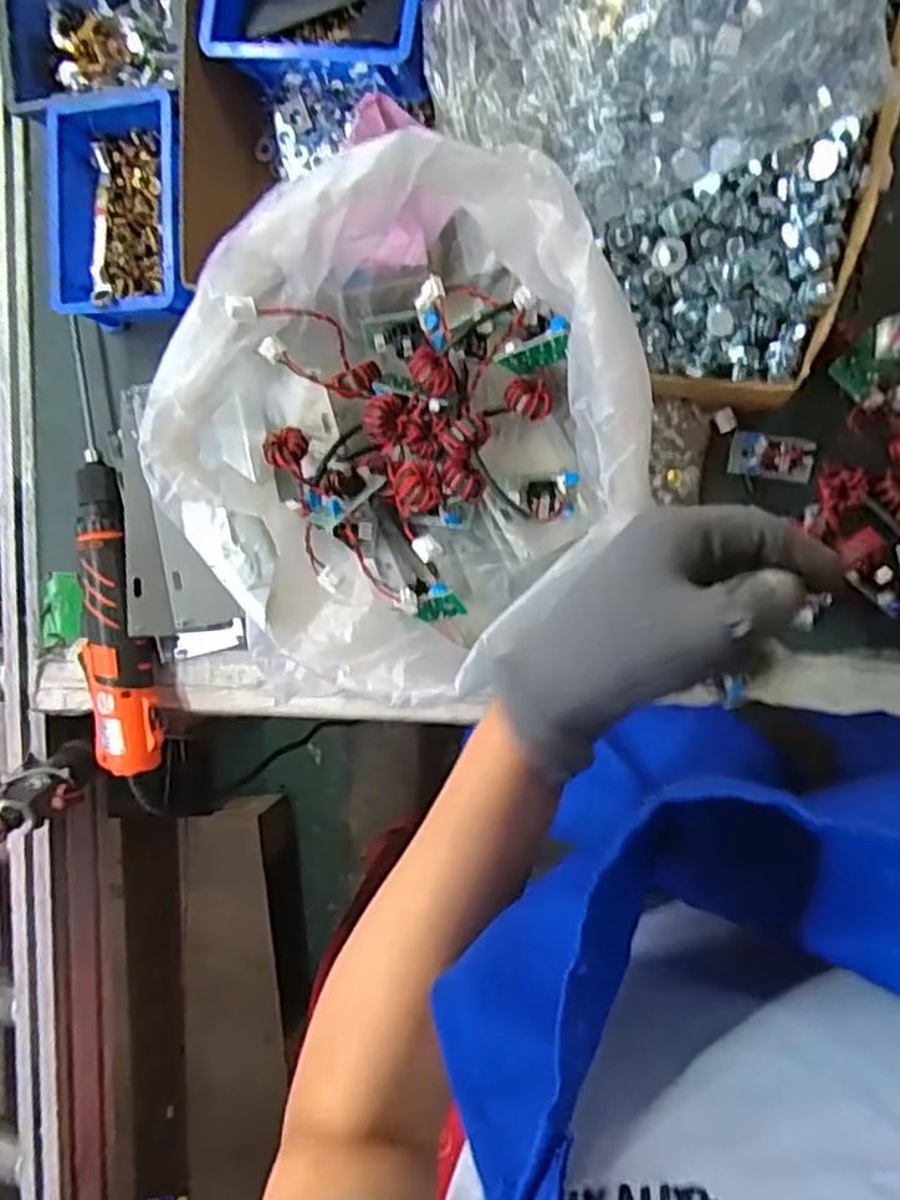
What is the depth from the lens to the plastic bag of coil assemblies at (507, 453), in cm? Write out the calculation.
Edge pixels: (395, 130), (395, 704)
Actual span across the line of sight ≈ 32.6 cm
Apparent span = 704 − 130 = 574 px
Focal length ≈ 790 px
Depth = focal length × actual span ÷ apparent span = 790 × 32.6 ÷ 574 = 44.9 cm
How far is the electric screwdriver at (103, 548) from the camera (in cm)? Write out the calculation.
Edge pixels: (71, 316), (140, 775)
Actual span across the line of sight ≈ 34.8 cm
Apparent span = √((140 − 71)² + (775 − 316)²) = 464 px
Depth = focal length × actual span ÷ apparent span = 790 × 34.8 ÷ 464 = 59.2 cm
